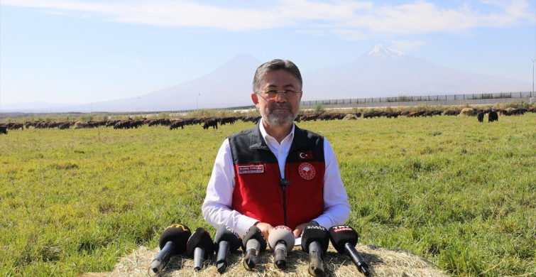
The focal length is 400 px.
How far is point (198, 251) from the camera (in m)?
2.448
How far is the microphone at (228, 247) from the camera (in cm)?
244.3
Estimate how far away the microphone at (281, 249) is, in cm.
233.4
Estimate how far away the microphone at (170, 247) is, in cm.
257.7
